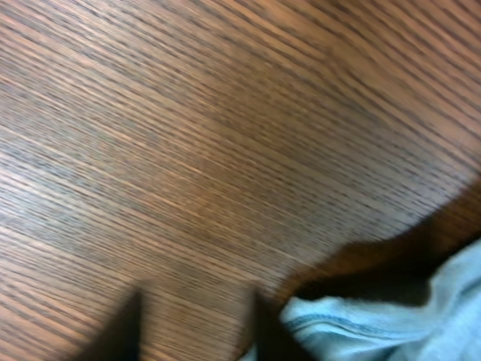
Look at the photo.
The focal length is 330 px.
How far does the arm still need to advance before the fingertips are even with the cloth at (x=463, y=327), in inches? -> Roughly 0.4 inches.
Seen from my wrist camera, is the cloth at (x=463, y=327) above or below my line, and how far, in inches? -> 1.0 inches down.
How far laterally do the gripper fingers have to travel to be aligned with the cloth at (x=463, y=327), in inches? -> 3.7 inches to the right.
